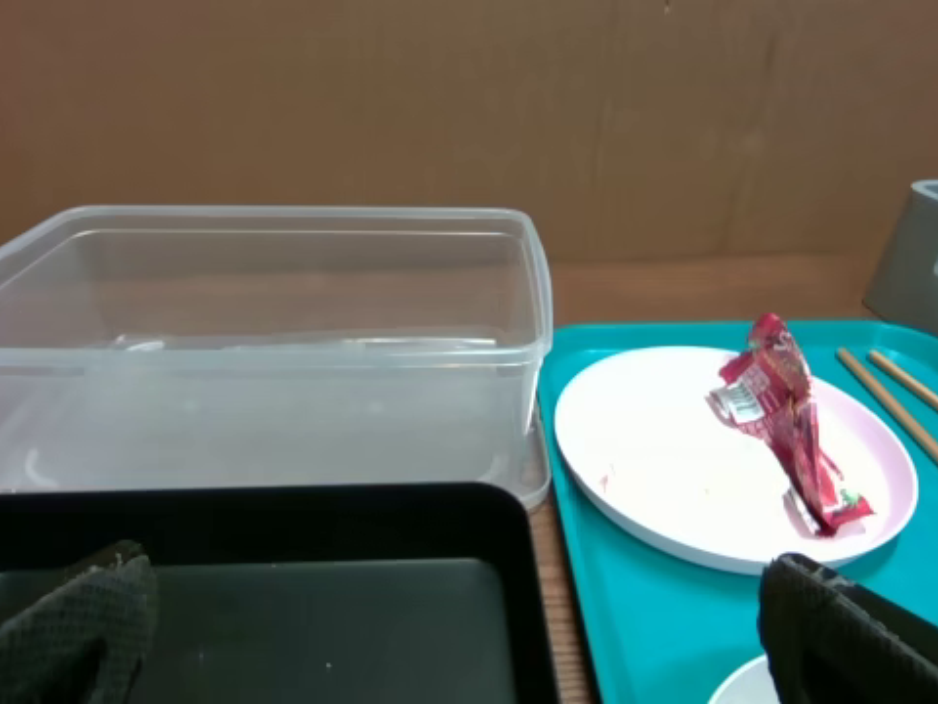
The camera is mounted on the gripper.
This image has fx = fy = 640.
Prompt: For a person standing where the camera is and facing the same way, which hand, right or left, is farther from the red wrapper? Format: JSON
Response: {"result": "left"}

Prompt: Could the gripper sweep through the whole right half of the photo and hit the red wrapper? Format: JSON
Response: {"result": "yes"}

